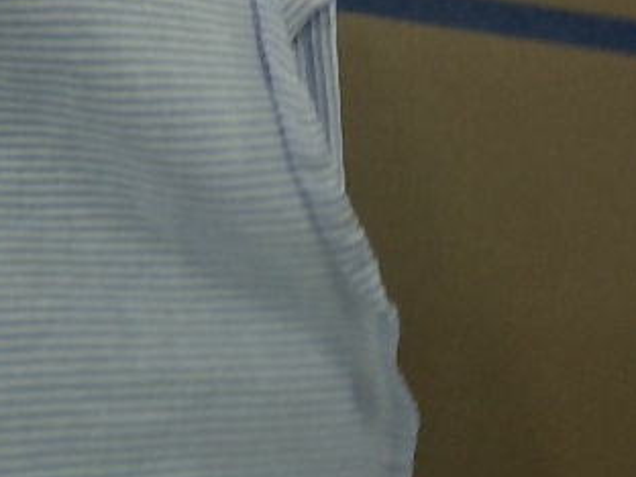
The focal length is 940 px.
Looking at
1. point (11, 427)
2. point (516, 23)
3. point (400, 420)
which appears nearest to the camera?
point (11, 427)

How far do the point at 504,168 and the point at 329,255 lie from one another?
0.056 m

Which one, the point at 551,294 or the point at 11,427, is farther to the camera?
the point at 551,294

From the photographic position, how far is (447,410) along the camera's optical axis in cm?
23.8

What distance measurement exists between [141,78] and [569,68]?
0.113 m

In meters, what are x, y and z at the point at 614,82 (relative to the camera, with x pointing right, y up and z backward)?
(0.076, 0.041, -0.252)

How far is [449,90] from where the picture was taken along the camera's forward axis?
245 millimetres

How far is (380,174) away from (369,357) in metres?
0.046

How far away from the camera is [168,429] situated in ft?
0.690

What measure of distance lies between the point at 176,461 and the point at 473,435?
0.074 metres

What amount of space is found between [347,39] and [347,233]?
0.054m

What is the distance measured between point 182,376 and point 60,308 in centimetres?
3.1

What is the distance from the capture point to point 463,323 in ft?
0.789

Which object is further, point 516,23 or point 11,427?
point 516,23

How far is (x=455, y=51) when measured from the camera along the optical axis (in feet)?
0.806

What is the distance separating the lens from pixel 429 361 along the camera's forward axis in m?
0.238

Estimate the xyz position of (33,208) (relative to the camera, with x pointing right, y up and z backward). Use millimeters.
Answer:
(-64, 6, -209)

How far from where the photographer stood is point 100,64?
205 mm

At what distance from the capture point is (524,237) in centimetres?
24.5

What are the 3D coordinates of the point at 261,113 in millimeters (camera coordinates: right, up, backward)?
(-13, 29, -217)

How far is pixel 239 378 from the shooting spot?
21.5 cm

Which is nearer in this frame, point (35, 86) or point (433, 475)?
point (35, 86)

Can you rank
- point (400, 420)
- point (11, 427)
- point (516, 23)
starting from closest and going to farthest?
point (11, 427) → point (400, 420) → point (516, 23)
